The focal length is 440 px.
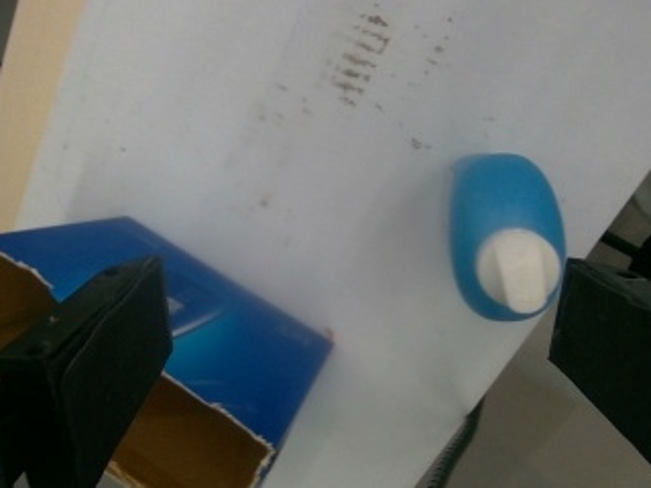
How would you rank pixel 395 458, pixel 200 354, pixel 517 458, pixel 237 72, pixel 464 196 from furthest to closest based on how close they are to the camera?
pixel 517 458
pixel 395 458
pixel 237 72
pixel 200 354
pixel 464 196

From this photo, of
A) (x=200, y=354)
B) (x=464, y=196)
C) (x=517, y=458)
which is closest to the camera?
(x=464, y=196)

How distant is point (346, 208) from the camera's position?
39.1 centimetres

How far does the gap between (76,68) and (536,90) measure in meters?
0.418

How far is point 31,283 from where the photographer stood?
37.1cm

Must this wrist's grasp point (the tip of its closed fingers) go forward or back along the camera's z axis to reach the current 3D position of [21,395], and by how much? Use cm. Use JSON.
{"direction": "back", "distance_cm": 5.3}

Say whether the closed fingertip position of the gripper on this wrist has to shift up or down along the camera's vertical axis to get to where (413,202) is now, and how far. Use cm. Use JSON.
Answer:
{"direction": "up", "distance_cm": 4.3}

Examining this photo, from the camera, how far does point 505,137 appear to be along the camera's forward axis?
13.90 inches

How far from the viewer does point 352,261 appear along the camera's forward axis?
0.399 m

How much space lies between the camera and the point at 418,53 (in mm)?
355

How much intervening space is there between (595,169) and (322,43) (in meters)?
0.239

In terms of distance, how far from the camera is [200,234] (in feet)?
1.401

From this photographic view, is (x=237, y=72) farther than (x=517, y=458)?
No

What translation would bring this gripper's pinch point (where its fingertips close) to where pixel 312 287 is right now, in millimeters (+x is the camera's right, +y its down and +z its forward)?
(-20, 33, 298)

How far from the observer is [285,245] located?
41.0cm

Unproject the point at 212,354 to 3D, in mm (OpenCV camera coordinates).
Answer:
(-80, 78, 311)

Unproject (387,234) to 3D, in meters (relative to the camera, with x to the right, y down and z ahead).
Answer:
(0.054, -0.008, 0.387)

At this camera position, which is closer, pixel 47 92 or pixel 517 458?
pixel 47 92

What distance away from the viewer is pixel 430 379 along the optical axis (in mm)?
403

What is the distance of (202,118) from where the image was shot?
0.405 metres

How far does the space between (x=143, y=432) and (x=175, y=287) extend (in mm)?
114

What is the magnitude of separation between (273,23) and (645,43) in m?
0.284

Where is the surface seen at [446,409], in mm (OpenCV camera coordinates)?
(111, 152, 405)

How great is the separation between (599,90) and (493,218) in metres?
0.210

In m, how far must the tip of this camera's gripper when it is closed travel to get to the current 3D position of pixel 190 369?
0.210

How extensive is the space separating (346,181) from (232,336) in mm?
162

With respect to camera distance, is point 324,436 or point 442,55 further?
point 324,436
